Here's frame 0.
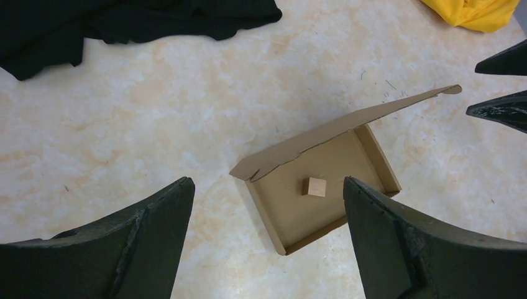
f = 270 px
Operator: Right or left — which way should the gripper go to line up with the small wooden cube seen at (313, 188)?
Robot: Right
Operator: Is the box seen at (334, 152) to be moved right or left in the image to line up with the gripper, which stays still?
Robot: Left
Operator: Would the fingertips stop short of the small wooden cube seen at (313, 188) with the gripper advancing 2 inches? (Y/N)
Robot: Y
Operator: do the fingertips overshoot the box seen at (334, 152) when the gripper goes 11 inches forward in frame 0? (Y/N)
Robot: Y
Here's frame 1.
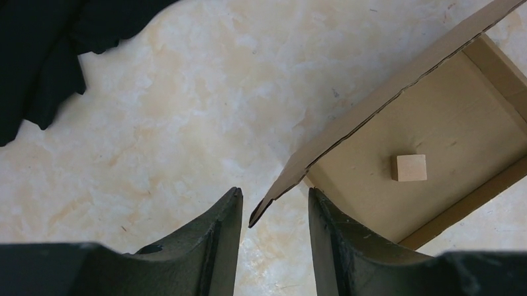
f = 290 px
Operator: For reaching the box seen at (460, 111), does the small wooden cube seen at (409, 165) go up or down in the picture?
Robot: Up
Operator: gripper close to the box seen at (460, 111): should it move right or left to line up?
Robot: Right
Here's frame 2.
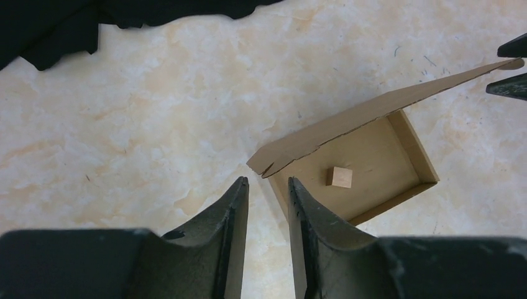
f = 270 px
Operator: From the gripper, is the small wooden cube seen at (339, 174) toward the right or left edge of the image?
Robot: Right
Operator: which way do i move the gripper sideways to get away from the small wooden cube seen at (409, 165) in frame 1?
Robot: Left
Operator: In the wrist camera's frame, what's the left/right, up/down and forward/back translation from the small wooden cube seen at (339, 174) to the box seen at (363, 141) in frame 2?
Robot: Right 1.7 inches, up 1.7 inches and forward 1.5 inches
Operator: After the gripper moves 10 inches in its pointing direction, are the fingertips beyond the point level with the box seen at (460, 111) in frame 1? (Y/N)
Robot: Y
